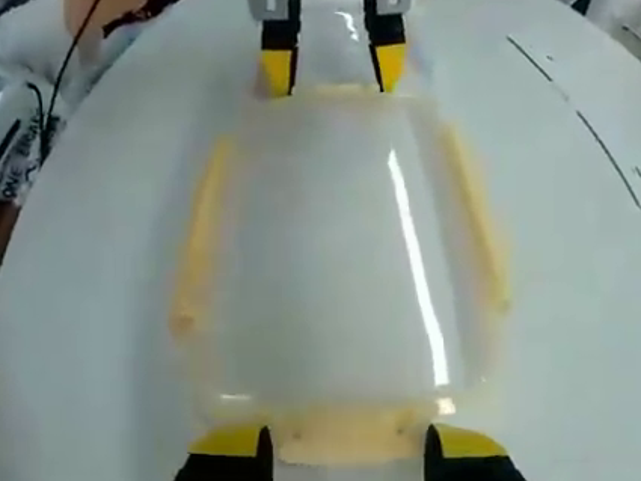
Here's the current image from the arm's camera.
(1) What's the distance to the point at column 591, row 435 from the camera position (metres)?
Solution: 0.093 m.
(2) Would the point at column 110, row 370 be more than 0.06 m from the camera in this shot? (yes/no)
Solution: Yes.
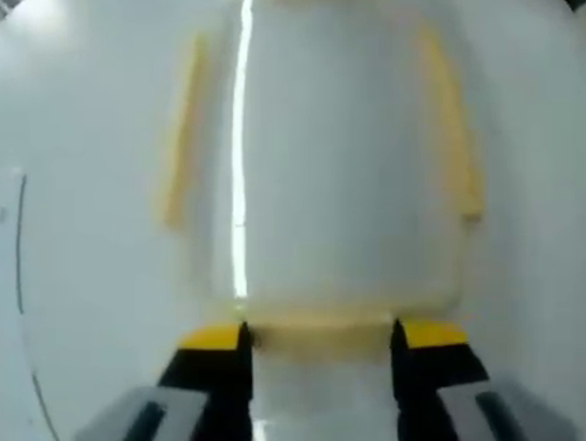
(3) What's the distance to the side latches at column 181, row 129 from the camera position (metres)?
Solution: 0.151 m.
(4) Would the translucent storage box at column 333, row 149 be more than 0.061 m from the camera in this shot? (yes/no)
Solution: Yes.
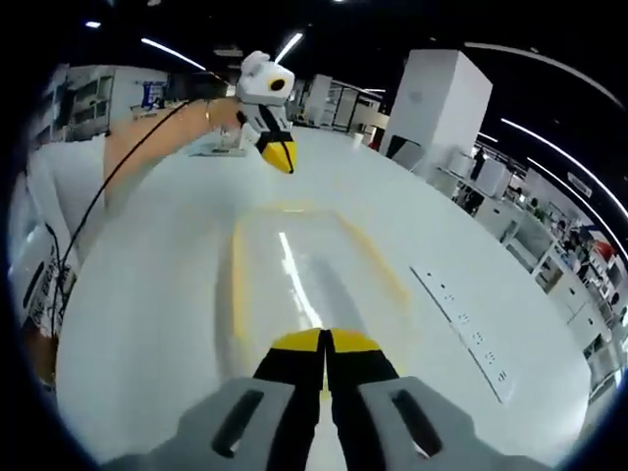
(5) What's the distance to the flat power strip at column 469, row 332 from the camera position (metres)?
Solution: 0.243 m.
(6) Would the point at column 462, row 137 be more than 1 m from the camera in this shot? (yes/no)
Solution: Yes.
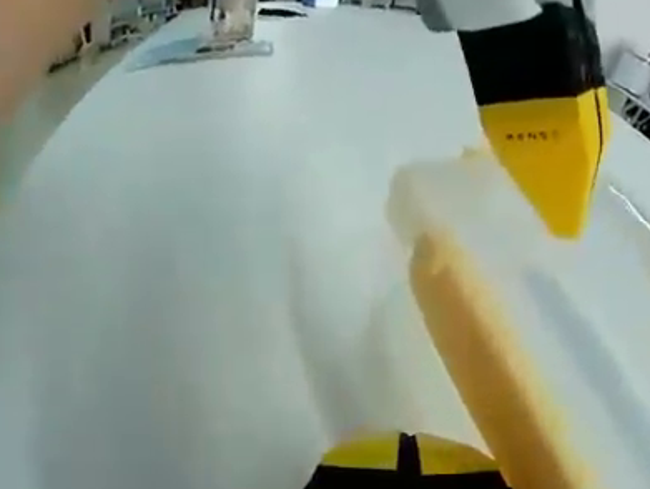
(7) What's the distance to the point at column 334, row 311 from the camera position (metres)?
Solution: 0.166 m.
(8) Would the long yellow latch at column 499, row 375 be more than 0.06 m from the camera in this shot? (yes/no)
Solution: Yes.
